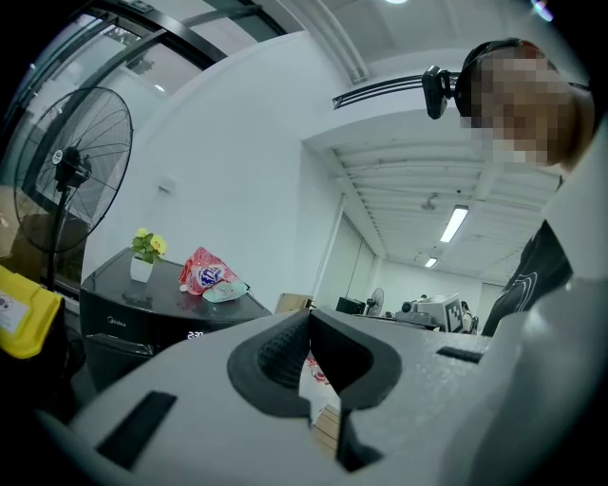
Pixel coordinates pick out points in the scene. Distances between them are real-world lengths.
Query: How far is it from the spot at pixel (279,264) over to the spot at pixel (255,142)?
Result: ~1.20 m
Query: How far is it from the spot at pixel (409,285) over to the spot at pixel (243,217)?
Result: ~5.55 m
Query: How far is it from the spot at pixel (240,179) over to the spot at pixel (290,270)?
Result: ~1.08 m
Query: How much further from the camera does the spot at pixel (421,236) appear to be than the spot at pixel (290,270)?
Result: ~1.30 m
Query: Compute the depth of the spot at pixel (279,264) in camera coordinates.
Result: ~1.50 m
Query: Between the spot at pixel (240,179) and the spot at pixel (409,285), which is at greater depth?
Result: The spot at pixel (409,285)
